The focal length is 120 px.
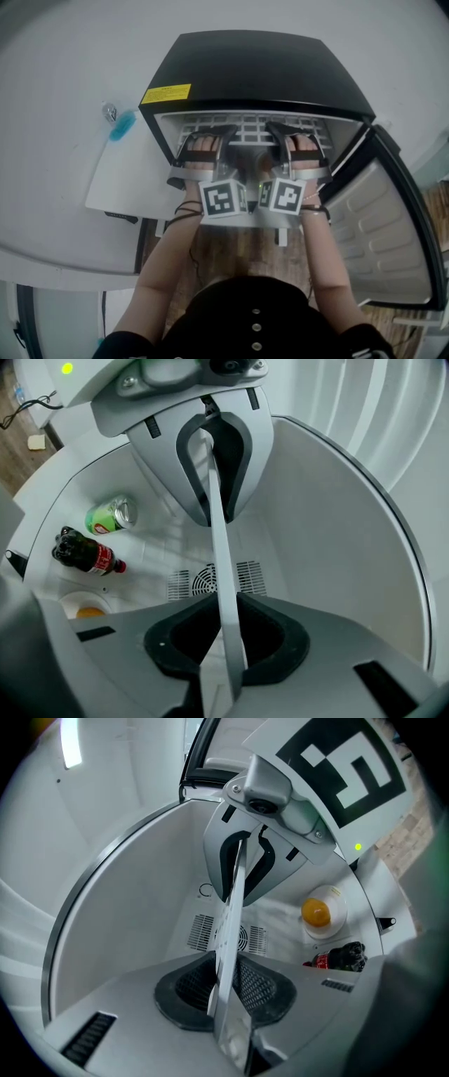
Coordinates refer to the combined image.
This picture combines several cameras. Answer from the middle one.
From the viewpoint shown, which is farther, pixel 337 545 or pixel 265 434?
pixel 337 545

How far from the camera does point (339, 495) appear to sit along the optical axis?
0.341 feet

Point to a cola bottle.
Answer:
(89, 556)

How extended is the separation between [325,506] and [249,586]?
193mm

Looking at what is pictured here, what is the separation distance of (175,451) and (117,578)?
1.091ft

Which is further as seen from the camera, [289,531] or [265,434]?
[289,531]

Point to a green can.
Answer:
(111, 515)

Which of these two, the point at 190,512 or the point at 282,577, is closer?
the point at 190,512

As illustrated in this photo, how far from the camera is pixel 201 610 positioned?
74mm

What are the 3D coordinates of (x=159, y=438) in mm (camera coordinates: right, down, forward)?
(-38, -58, 55)

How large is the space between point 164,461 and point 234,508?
0.225ft

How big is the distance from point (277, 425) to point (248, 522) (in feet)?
0.68

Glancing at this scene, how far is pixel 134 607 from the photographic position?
224 mm

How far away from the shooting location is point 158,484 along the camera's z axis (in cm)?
20.4

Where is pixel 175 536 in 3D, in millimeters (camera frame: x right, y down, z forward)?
(-118, -5, 286)

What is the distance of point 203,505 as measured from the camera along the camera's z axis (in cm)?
9.8

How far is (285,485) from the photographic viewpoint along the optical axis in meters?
0.18

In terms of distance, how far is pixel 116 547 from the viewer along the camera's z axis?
0.28 m

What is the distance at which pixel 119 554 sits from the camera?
268 millimetres
